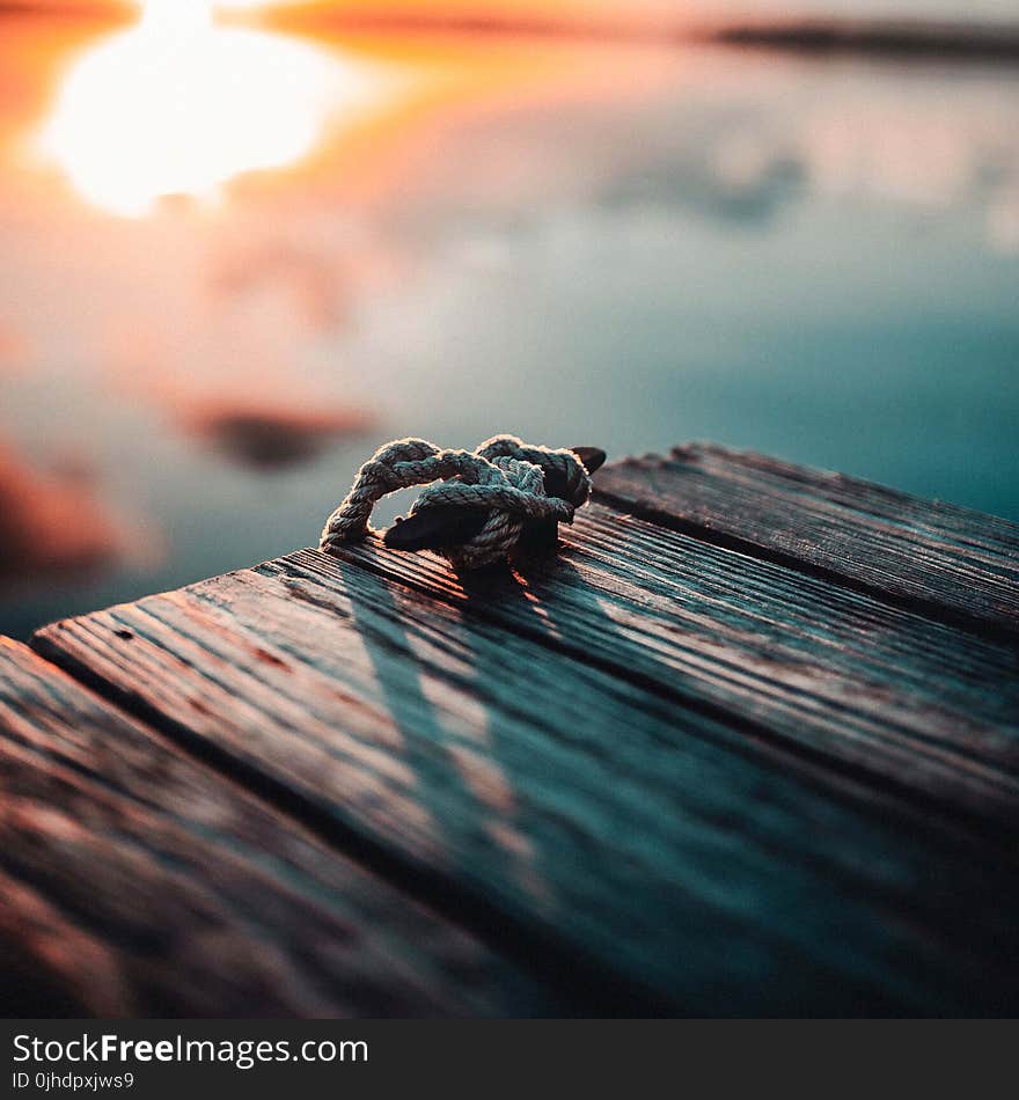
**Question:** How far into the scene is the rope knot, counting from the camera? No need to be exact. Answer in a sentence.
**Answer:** The camera's distance to the rope knot comes out to 73 centimeters.

